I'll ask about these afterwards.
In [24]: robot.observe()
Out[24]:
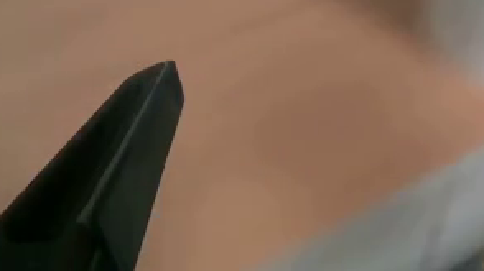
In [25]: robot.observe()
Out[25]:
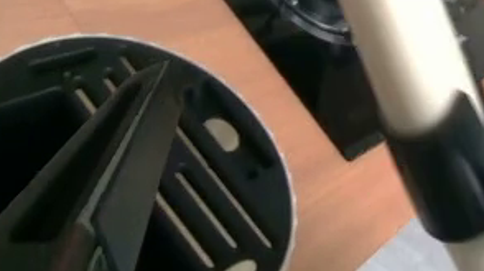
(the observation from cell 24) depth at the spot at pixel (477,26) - 42.1cm
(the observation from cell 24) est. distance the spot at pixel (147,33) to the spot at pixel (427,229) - 39.2cm
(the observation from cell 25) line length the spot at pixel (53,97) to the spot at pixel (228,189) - 8.0cm
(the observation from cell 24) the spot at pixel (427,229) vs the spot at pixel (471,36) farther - the spot at pixel (427,229)
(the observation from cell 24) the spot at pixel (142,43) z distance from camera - 60.1cm
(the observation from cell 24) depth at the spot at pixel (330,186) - 47.0cm
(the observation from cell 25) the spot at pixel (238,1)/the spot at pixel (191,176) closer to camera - the spot at pixel (191,176)
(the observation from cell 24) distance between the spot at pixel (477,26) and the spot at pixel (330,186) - 19.0cm
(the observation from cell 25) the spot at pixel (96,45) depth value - 24.5cm
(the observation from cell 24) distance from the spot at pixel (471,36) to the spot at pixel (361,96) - 12.2cm
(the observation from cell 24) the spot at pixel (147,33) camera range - 60.7cm
